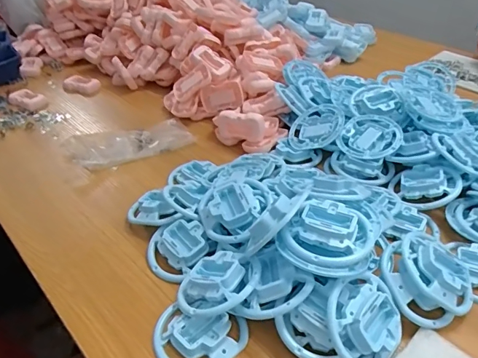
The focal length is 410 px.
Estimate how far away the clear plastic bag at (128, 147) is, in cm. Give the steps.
Edge pixels: (66, 156), (192, 134)
Physical span ≈ 24.7 cm
Span in pixels = sqrt((192 - 66)^2 + (156 - 134)^2) = 128 px
Depth = focal length * physical span / span in pixels = 410 * 24.7 / 128 = 79.1 cm
